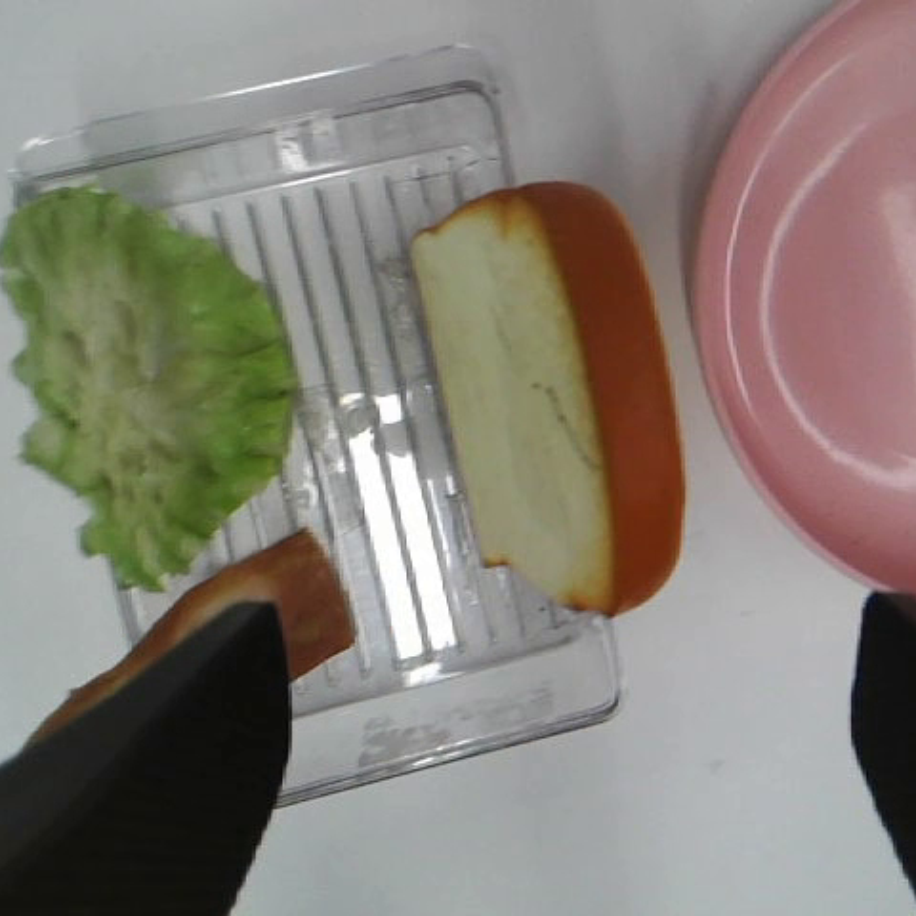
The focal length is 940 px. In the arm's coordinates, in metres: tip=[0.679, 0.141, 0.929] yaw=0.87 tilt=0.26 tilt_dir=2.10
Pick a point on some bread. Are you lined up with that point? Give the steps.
Bread: pixel (546, 420)
Going straight down, the gripper lands at: (517, 488)
Gap right in the picture ≈ 0.005 m
Gap up in the picture ≈ 0.020 m
Picture right, in the arm's axes = (cos(yaw), sin(yaw)) = (cos(0.87), sin(0.87)) = (0.645, 0.764)
Picture up, in the arm's axes = (-sin(yaw), cos(yaw)) = (-0.764, 0.645)
Move = gap right * picture right + gap up * picture up = 0.005 * (0.645, 0.764) + 0.020 * (-0.764, 0.645) = (-0.012, 0.017) m
New position = tip + move = (0.679, 0.141) + (-0.012, 0.017) = (0.667, 0.158) m
Length of the move = sqrt((-0.012)^2 + 0.017^2) = 0.021 m
Lined up (within 0.02 m)? 0.021 >= 0.02, so no
